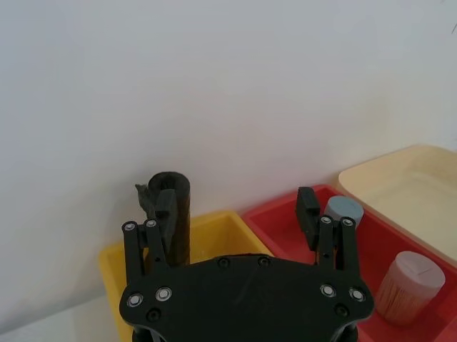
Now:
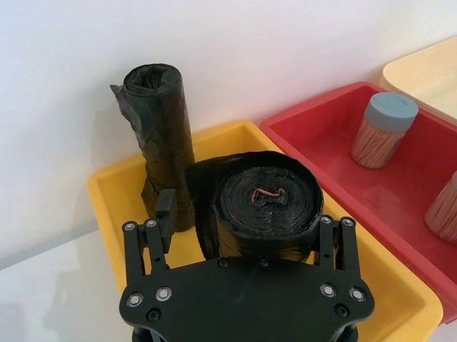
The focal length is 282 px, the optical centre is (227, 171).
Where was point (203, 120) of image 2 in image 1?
[197, 210]
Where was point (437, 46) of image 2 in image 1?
[379, 160]
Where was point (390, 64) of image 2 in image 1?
[344, 172]
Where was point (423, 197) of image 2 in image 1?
[373, 283]
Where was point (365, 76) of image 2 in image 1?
[325, 180]
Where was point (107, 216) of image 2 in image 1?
[115, 288]
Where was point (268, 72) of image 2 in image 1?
[250, 176]
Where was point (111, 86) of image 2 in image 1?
[136, 185]
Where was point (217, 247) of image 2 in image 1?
hidden
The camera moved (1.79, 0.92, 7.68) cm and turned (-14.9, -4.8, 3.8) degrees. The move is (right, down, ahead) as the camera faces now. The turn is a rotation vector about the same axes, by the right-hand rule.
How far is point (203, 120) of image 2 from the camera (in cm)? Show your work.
In image 1: (197, 210)
Lens distortion: small
Corrected for the turn = (197, 210) rotated by (14.9, 4.8, -3.8) degrees = (221, 137)
Parallax in x = 221 - 203 = 18 px
Pixels from centre = 221 - 227 = -6 px
Depth = (focal length * move right - pixels from centre * move ahead) / parallax = (282 * 1.79 - (-6) * 7.68) / 18 = (504.78 - (-46.08)) / 18 = 550.86 / 18 = 30.6 cm
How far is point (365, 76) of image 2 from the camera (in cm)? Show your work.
In image 1: (325, 180)
Lens distortion: small
Corrected for the turn = (325, 180) rotated by (14.9, 4.8, -3.8) degrees = (354, 97)
Parallax in y = 97 - 76 = 21 px
Pixels from centre = 97 - 171 = -74 px
Depth = (focal length * move down - pixels from centre * move ahead) / parallax = (282 * 0.92 - (-74) * 7.68) / 21 = (259.44 - (-568.32)) / 21 = 827.76 / 21 = 39.4 cm
